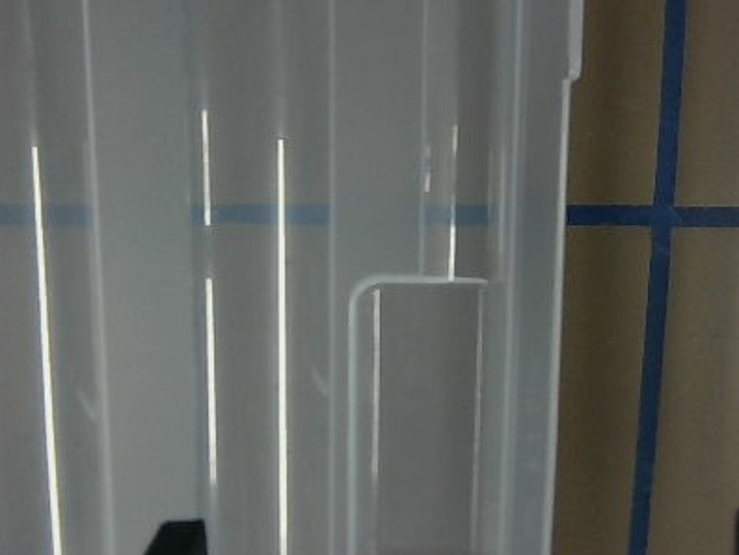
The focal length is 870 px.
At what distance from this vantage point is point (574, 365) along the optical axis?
433 millimetres

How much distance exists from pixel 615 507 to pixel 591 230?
0.15 meters

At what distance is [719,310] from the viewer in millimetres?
427

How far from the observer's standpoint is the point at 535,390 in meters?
0.24

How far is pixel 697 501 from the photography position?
0.45 metres

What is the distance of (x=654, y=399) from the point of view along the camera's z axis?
1.436 ft

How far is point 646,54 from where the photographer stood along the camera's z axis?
39.7 cm

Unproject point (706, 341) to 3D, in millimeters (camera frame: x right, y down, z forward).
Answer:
(169, 32, 430)

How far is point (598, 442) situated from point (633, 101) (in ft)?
0.56

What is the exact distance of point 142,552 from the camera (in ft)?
1.40

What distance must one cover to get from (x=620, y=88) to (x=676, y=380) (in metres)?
0.15

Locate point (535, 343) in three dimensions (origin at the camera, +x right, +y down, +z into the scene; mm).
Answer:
(45, 18, 236)

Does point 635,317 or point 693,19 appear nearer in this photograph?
point 693,19

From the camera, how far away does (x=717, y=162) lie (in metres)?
0.41

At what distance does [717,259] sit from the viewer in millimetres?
420

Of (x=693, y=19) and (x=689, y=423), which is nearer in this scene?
(x=693, y=19)

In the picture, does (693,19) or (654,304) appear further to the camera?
(654,304)

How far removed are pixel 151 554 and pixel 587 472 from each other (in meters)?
0.35

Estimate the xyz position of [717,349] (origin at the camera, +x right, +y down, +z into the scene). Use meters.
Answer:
(0.175, 0.036, 0.432)

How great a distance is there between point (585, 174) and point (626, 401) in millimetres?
118

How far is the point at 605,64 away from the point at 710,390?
173 millimetres
